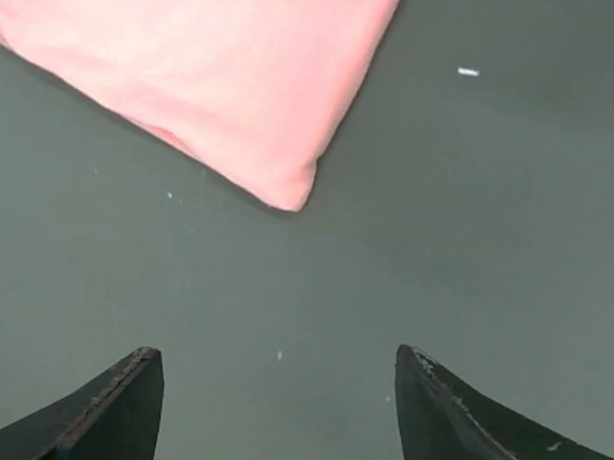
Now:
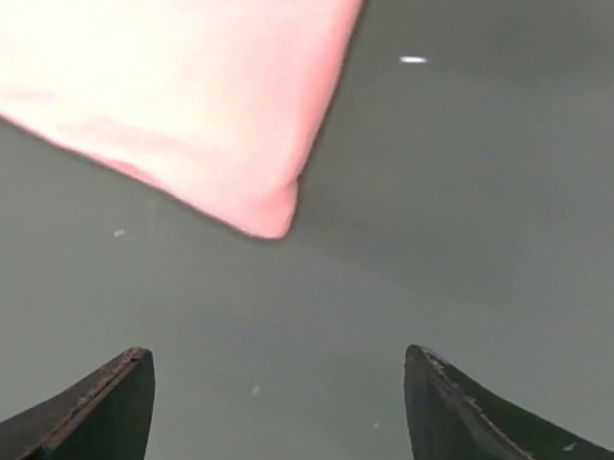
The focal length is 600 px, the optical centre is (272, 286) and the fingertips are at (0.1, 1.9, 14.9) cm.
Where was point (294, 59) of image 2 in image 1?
[329, 53]
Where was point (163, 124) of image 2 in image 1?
[204, 99]
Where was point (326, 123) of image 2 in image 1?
[349, 114]
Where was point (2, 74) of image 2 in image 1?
[63, 38]
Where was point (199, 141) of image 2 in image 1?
[234, 117]
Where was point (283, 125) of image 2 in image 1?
[310, 111]
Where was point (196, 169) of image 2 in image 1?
[228, 142]
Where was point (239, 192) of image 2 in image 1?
[264, 166]
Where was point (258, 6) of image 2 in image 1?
[302, 4]
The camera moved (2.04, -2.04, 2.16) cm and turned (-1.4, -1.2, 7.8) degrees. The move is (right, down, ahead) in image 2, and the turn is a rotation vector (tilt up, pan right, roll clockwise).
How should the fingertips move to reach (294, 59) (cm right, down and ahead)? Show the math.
Match in image 1: (329, 53)
Lens distortion: small
Corrected for the turn = (329, 53) rotated by (1.4, 1.2, -7.8) degrees = (309, 29)
Shift in y = 29 - 59 = -30 px
Pixels from centre = 29 - 286 = -257 px
Depth = (focal length * move down - pixels from centre * move ahead) / shift = (600 * (-2.04) - (-257) * 2.16) / (-30) = (-1224 - (-555.12)) / (-30) = -668.88 / (-30) = 22.3 cm
Right of the camera = (x - centre x) * depth / focal length = (294 - 272) * 22.3 / 600 = 0.8 cm
Down from the camera = (y - centre y) * depth / focal length = (59 - 286) * 22.3 / 600 = -8.4 cm
Offset = (right, down, depth) - fingertips = (0.8, -8.4, 22.3) - (0.1, 1.9, 14.9) = (0.7, -10.3, 7.4) cm
Would the fingertips close on that exact spot? no
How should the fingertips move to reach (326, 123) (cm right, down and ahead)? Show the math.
Match in image 1: (349, 114)
Lens distortion: small
Corrected for the turn = (349, 114) rotated by (1.4, 1.2, -7.8) degrees = (337, 88)
Shift in y = 88 - 123 = -35 px
Pixels from centre = 88 - 286 = -198 px
Depth = (focal length * move down - pixels from centre * move ahead) / shift = (600 * (-2.04) - (-198) * 2.16) / (-35) = (-1224 - (-427.68)) / (-35) = -796.32 / (-35) = 22.8 cm
Right of the camera = (x - centre x) * depth / focal length = (326 - 272) * 22.8 / 600 = 2.1 cm
Down from the camera = (y - centre y) * depth / focal length = (123 - 286) * 22.8 / 600 = -6.2 cm
Offset = (right, down, depth) - fingertips = (2.1, -6.2, 22.8) - (0.1, 1.9, 14.9) = (2.0, -8.1, 7.9) cm
Would the fingertips close on that exact spot? no
